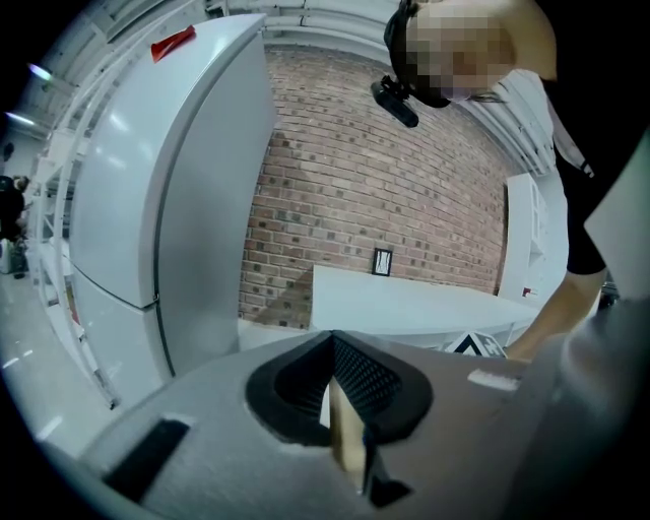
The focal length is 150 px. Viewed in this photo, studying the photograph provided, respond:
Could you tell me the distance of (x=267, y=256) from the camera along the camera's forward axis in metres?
0.779

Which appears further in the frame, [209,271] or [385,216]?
[385,216]

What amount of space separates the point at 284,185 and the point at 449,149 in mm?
1277

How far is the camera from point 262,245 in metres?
0.770

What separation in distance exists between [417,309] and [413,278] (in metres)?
0.621

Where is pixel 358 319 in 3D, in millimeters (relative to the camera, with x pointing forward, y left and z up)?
(270, -50, -114)

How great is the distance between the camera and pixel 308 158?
756 millimetres

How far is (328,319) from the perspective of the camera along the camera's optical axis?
24.6 centimetres

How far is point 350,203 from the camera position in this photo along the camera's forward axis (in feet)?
2.672

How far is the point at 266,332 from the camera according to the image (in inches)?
31.44

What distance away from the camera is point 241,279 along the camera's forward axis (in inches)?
30.23

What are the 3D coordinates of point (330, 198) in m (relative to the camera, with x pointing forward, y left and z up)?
(0.797, 0.003, 0.324)

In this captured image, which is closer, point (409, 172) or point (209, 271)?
point (209, 271)

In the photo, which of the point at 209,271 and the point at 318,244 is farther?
the point at 318,244

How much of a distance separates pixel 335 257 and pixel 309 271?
0.535ft

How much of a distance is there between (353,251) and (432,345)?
1.970ft

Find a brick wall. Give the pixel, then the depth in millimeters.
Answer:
[386, 192], 836 millimeters

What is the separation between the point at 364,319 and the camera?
27.2cm

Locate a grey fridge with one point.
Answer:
[152, 203]
